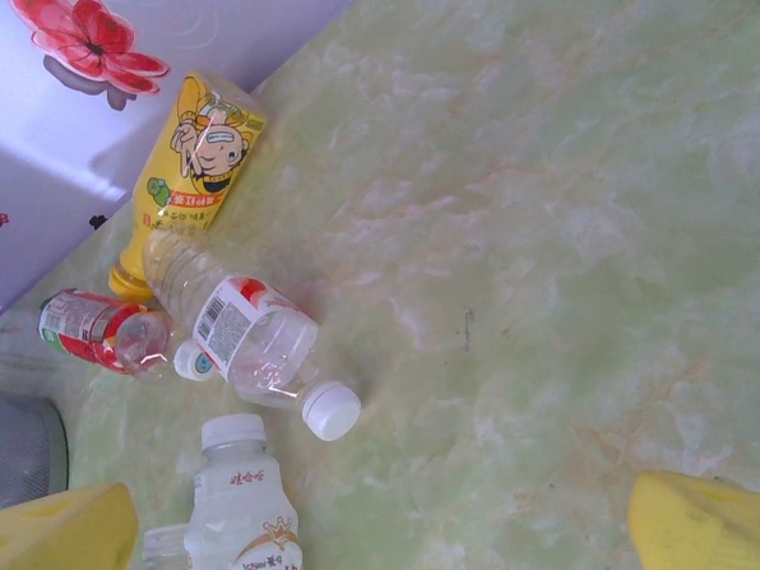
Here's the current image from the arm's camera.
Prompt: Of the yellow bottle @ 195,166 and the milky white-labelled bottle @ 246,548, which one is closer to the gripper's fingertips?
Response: The milky white-labelled bottle

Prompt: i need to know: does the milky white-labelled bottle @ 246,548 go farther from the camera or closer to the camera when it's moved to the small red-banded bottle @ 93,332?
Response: Farther

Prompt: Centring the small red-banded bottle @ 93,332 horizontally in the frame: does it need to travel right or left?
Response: Right

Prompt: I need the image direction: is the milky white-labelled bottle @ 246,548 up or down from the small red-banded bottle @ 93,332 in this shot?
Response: Down

